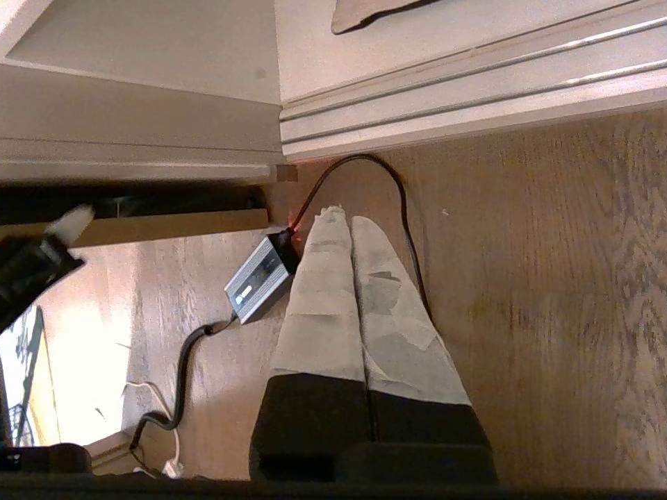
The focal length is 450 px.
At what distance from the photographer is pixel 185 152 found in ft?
2.326

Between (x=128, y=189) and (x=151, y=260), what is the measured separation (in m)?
0.639

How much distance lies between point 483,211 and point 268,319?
56.8cm

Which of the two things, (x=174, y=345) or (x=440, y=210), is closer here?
(x=440, y=210)

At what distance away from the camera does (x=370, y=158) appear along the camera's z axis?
806 mm

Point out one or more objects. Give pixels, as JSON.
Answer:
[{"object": "cushion", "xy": [372, 10]}]

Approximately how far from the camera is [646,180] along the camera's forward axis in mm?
554

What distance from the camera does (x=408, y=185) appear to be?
76.3 centimetres

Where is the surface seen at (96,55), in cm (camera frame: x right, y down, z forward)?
(-31.9, -26.3, 57.8)

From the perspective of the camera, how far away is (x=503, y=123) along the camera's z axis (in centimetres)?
59.9

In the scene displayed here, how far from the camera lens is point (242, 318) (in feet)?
3.380

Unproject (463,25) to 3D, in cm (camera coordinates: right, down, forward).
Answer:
(16.9, -29.4, 59.2)

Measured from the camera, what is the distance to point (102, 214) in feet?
2.444

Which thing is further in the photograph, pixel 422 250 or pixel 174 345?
pixel 174 345

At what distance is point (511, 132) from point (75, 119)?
0.605 m

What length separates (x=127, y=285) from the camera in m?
1.554

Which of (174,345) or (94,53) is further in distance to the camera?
(174,345)

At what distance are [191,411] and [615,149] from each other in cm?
127.3
